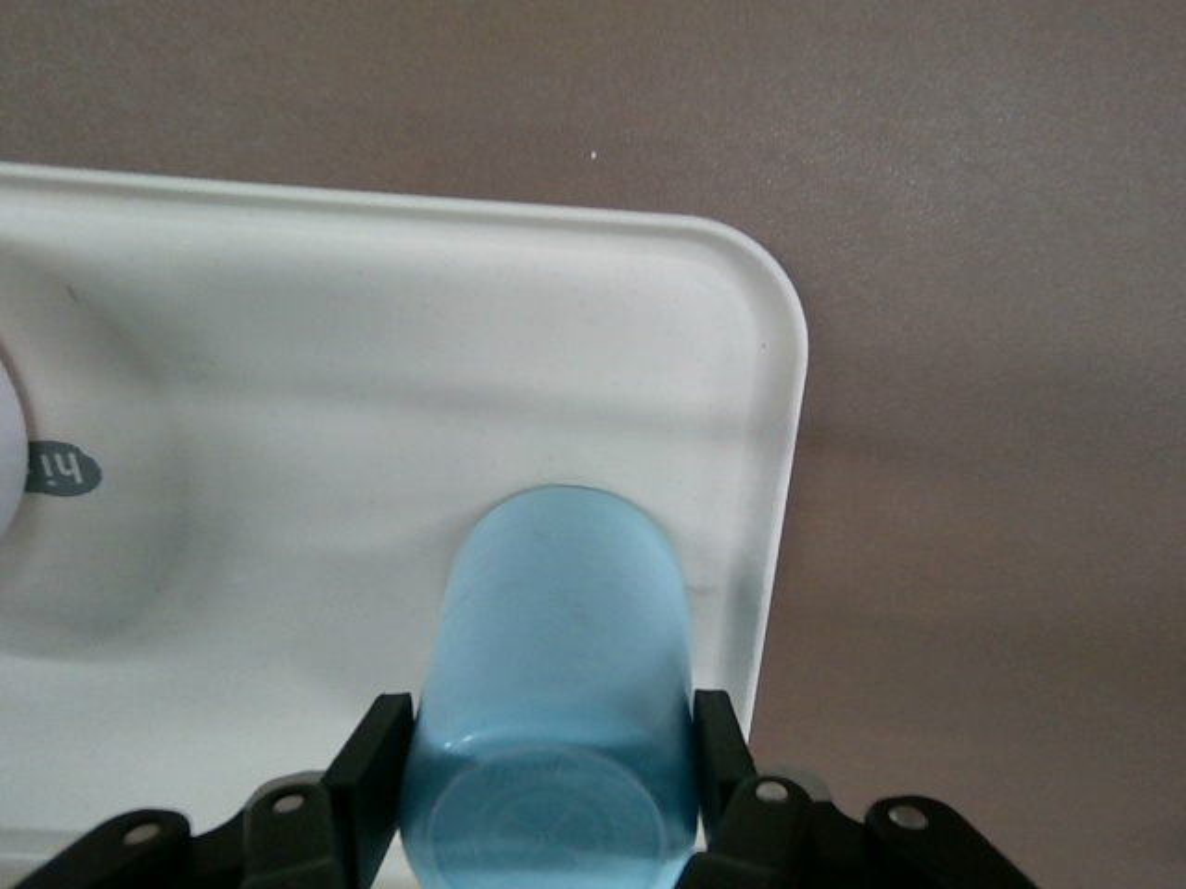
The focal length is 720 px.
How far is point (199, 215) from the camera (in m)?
0.178
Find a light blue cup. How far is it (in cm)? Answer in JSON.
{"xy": [549, 776], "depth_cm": 12.0}
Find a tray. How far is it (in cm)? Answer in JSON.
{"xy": [302, 380], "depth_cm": 19.0}
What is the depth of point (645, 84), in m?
0.172
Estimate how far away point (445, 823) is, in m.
0.122
